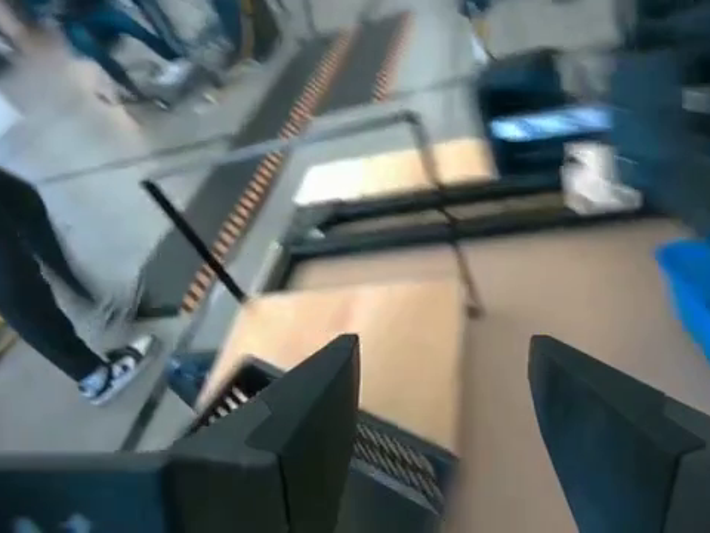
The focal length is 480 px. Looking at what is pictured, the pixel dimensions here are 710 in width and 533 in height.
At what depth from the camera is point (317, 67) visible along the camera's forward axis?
3.21 meters

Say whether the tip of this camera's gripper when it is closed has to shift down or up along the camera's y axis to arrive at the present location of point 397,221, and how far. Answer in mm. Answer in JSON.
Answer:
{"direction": "up", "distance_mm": 64}

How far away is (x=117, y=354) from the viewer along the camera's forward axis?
195.3cm

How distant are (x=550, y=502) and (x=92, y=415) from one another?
191.4 cm

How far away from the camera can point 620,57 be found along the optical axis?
167 mm

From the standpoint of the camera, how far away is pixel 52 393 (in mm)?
1993

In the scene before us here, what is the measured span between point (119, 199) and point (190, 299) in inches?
53.20

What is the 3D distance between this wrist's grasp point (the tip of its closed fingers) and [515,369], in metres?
0.24

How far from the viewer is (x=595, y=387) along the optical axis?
2.91 inches

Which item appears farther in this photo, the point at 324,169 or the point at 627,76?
the point at 324,169

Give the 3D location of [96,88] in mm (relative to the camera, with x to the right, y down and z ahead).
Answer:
(-2434, -1693, 4789)

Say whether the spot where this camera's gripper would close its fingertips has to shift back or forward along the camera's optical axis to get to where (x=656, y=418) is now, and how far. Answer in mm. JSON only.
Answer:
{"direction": "back", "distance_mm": 46}

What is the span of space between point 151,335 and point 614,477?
2.09m

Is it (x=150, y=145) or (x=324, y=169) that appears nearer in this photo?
(x=324, y=169)

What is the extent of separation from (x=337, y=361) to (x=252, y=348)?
307 mm

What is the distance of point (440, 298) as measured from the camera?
337 mm

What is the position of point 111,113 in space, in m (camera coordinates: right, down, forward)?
(-2.023, -1.282, 4.214)

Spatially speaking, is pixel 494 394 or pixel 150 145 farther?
pixel 150 145

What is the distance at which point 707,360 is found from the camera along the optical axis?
272mm

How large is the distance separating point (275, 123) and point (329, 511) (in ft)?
9.61

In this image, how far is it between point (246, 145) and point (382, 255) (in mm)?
2490

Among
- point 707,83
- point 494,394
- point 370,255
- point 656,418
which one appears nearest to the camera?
point 656,418

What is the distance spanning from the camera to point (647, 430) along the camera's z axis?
0.196ft

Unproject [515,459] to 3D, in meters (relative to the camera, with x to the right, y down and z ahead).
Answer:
(0.098, 0.118, 0.282)

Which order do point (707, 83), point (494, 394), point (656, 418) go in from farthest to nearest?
point (494, 394)
point (707, 83)
point (656, 418)

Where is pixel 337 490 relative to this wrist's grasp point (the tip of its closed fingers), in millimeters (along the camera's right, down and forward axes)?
(-24, 20, -23)

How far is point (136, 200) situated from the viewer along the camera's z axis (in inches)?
114.73
